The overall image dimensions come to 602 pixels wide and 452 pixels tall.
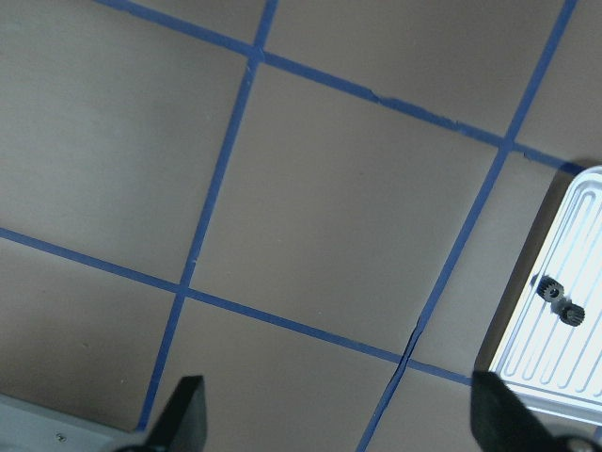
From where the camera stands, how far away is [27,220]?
429 millimetres

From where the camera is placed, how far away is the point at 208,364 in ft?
1.531

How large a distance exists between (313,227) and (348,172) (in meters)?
0.062

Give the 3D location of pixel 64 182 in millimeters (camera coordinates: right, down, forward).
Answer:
(-228, -42, 417)

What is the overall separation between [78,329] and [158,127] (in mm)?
232

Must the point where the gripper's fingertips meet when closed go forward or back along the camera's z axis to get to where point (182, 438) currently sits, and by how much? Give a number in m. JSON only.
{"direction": "back", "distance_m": 0.041}

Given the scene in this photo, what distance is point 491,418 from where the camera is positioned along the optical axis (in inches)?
5.06

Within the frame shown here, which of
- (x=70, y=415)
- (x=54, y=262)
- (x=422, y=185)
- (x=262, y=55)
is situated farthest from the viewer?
(x=70, y=415)

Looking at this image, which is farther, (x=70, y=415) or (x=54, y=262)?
(x=70, y=415)

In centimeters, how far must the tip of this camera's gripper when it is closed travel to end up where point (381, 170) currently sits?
27.6

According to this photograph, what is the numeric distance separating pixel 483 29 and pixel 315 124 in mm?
162

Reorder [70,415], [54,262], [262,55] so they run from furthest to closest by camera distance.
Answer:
[70,415] > [54,262] > [262,55]

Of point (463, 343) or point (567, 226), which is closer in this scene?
point (567, 226)

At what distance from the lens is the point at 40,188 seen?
0.419 metres

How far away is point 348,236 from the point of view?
424 millimetres

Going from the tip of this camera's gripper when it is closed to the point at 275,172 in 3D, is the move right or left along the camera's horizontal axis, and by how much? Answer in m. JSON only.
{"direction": "left", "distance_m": 0.038}

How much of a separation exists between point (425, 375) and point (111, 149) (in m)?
0.388

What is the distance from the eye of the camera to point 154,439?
0.110m

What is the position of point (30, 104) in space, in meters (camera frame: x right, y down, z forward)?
(-0.249, -0.111, 0.398)

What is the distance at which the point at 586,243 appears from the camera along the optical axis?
417 millimetres

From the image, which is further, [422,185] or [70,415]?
[70,415]

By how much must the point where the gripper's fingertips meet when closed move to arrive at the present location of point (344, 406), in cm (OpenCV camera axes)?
(3.4, 13.8, 31.6)

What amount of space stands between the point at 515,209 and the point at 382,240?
0.128m

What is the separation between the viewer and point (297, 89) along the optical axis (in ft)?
1.273

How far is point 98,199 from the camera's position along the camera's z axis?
421mm

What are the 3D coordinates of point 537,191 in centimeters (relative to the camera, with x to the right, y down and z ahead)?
(21.9, -3.2, 40.7)

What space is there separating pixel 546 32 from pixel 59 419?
616mm
